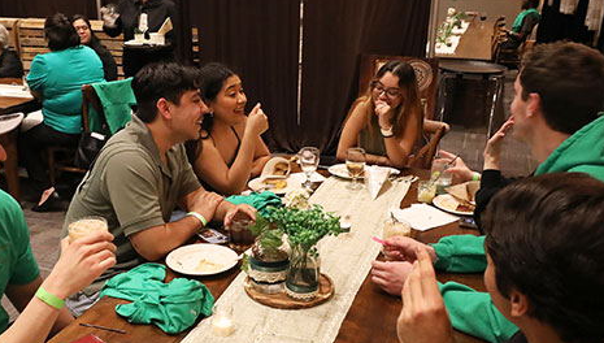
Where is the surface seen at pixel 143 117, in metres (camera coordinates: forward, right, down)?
(2.33, -0.60, -0.20)

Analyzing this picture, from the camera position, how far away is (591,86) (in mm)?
1990

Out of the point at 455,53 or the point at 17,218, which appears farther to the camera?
the point at 455,53

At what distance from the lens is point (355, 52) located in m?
5.86

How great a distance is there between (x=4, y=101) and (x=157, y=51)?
151 cm

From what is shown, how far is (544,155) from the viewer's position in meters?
2.12

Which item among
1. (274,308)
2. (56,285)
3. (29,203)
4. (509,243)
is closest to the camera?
(509,243)

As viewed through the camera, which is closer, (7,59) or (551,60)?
(551,60)

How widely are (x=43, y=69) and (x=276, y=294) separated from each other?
11.4 ft

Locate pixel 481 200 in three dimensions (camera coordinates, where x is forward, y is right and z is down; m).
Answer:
(2.25, 0.62, 0.11)

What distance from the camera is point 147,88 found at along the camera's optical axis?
7.55 ft

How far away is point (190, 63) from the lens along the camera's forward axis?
21.3 ft

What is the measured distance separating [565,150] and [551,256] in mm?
976

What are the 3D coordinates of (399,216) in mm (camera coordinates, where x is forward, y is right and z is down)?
(2445, 370, 176)

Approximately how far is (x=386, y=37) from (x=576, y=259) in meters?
4.98

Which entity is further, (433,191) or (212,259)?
(433,191)

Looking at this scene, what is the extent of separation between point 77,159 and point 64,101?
0.44 metres

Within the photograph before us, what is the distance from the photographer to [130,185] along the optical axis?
2069mm

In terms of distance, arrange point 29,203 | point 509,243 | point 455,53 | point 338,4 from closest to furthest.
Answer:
point 509,243 < point 29,203 < point 338,4 < point 455,53

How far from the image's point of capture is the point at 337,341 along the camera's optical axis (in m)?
1.57

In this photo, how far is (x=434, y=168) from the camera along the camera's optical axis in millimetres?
2682

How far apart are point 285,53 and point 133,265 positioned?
13.7 ft

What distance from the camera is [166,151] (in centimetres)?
240
